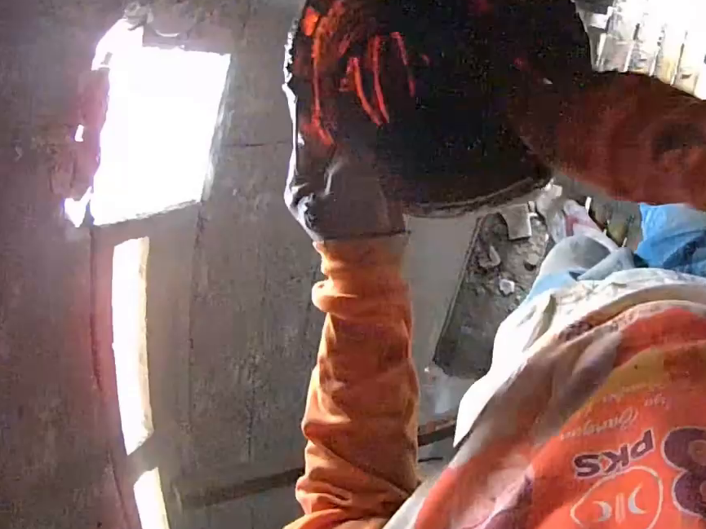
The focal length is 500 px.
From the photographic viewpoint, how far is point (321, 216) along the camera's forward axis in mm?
333

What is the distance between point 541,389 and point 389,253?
136mm

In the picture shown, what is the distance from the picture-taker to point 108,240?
1.747ft

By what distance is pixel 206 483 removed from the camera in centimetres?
89.4

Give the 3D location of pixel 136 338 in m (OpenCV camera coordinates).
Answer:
(-0.306, 0.090, 0.643)

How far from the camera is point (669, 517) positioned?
14.0 cm

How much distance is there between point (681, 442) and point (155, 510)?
847mm

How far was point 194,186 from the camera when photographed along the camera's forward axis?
67.1 cm

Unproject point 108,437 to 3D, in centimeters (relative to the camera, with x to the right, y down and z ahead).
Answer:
(-35.9, 21.9, 61.4)

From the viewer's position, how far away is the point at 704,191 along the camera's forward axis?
20.5cm

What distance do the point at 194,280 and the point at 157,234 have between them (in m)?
0.127

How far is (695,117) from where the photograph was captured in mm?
203

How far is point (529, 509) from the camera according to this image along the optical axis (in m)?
0.188

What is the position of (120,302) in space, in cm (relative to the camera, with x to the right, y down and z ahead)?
(-30.1, 3.9, 58.7)

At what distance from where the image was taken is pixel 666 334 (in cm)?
27.5
